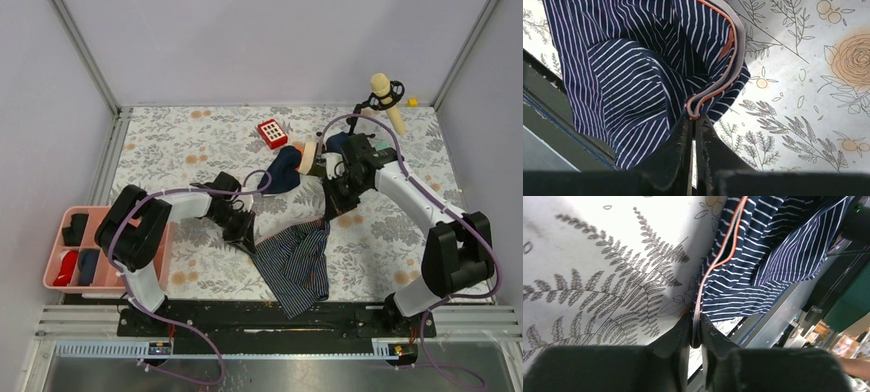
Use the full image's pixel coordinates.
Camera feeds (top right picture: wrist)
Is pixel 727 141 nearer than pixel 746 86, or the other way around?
pixel 746 86

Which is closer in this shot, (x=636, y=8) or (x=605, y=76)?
(x=636, y=8)

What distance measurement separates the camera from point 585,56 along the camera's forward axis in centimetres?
29.8

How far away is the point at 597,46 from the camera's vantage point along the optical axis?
0.278 m

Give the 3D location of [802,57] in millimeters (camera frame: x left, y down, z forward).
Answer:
(-81, -31, 219)

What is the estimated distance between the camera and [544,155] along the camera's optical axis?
0.452m

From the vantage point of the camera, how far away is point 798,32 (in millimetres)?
211

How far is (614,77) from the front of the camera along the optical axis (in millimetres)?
279

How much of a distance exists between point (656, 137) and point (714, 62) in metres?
0.102

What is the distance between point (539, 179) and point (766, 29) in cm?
20.7

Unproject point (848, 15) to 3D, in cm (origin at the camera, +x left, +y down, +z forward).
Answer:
(-10.3, -5.6, 19.2)

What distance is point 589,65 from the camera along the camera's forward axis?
0.981 feet

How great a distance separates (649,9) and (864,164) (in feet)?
0.729

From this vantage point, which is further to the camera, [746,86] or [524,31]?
[524,31]

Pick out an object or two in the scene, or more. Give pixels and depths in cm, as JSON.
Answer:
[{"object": "striped cloth", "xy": [631, 54], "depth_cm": 25.6}]

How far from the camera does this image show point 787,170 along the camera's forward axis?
11.32 inches

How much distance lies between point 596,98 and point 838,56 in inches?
9.52

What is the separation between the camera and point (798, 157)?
26.9 centimetres
